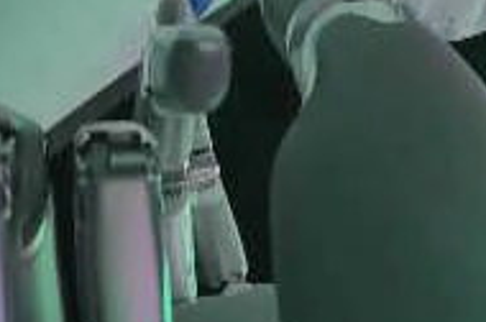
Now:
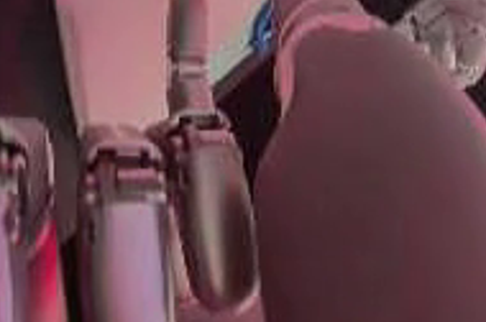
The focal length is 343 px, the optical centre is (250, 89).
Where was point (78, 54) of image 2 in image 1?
out of view
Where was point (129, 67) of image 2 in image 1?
[17, 35]
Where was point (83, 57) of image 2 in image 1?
out of view
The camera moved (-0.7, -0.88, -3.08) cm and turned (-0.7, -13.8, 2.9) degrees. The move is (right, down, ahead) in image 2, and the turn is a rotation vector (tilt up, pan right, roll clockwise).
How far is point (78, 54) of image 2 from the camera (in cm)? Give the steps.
Same point in image 1: out of view, so can't triangulate
Depth ≈ 17.1 cm
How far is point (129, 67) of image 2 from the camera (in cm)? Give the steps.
Same point in image 1: (17, 35)
Lens distortion: too large to triangulate
Depth ≈ 22.4 cm
